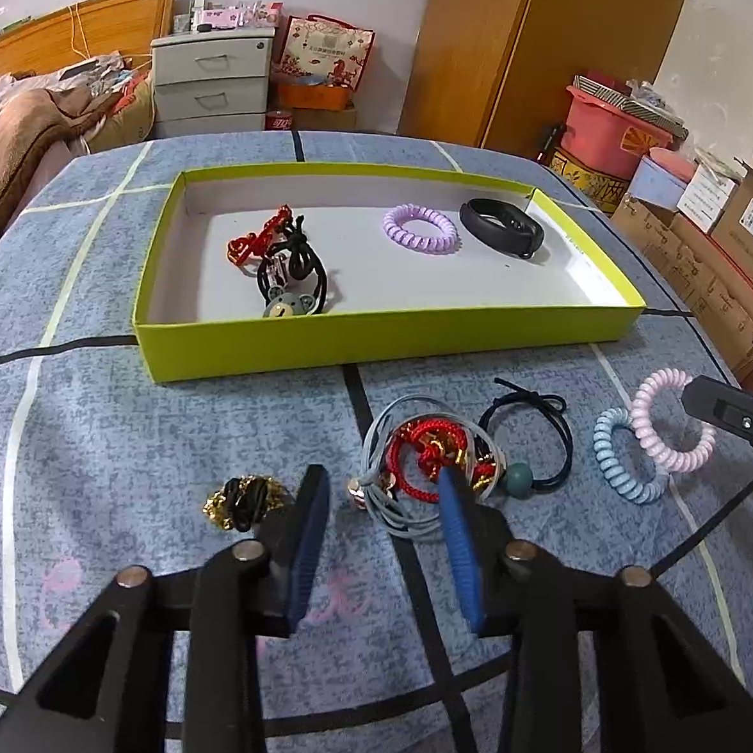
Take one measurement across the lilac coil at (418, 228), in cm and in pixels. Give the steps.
Real size ≈ 5.1 cm
Edges: (382, 219), (458, 238)
Apparent size = √((458 - 382)² + (238 - 219)²) = 78 px
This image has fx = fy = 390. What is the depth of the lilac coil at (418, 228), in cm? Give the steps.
Depth = focal length × real size / apparent size = 390 × 5.1 / 78 = 25.5 cm
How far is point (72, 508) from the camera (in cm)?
10.7
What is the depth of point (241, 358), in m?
0.150
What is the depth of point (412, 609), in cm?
11.4
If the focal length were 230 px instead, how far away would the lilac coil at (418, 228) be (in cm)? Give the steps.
Depth = focal length × real size / apparent size = 230 × 5.1 / 78 = 15.0 cm
